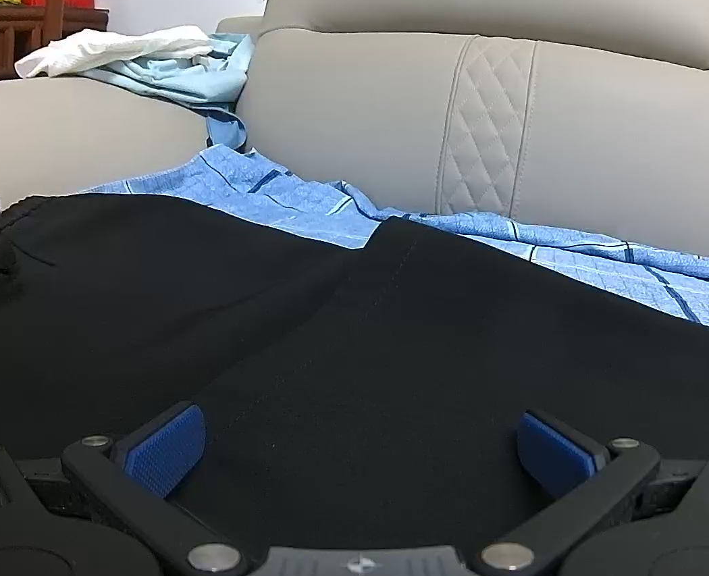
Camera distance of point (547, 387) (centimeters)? Approximately 17 cm
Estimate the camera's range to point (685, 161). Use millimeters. Approximately 439 mm
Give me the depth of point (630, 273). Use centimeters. Approximately 34 cm
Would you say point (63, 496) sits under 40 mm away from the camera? No
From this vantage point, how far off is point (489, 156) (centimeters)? Approximately 50 cm
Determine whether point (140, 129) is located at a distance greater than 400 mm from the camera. Yes
